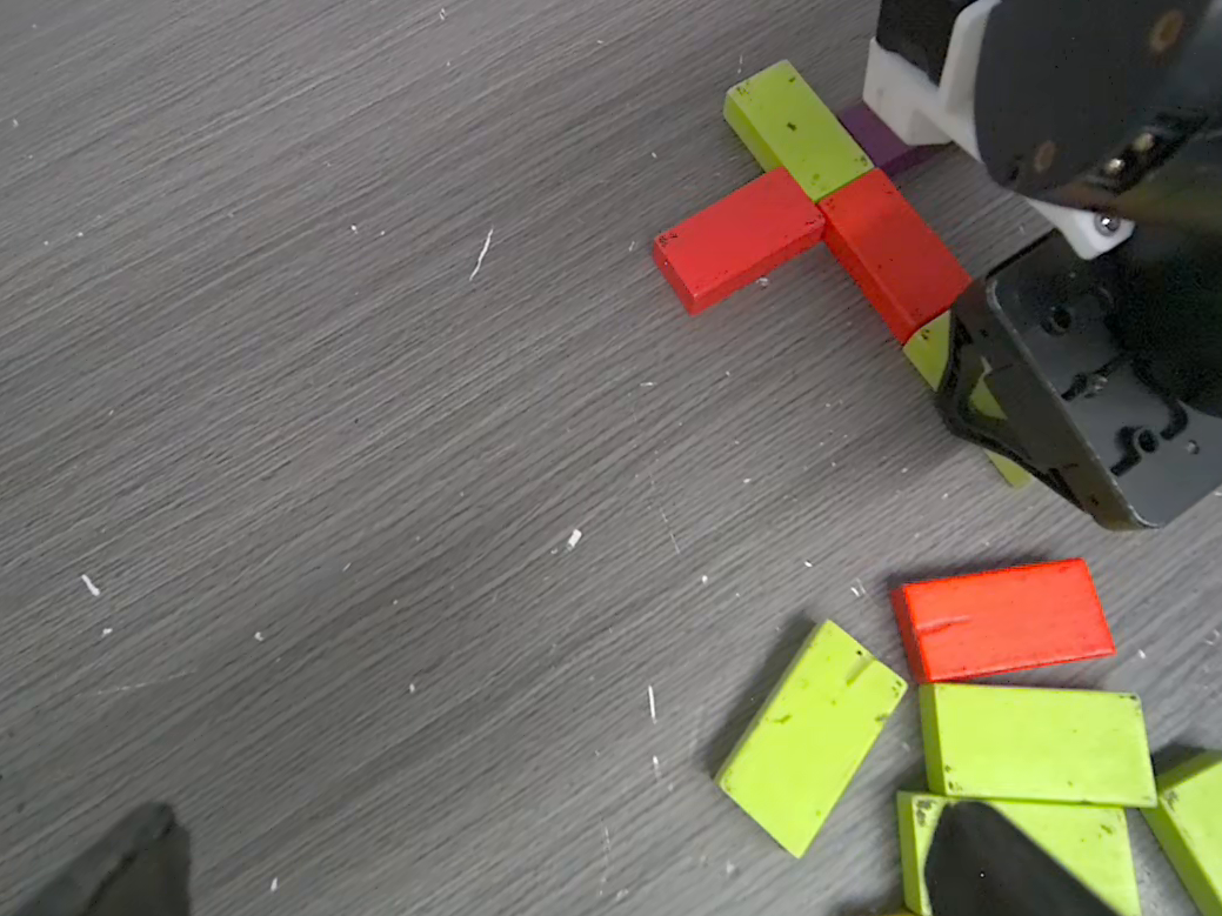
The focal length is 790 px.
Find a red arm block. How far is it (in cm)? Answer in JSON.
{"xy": [905, 271], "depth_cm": 28.8}
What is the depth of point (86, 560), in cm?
29.1
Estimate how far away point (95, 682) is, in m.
0.274
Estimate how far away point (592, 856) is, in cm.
24.4
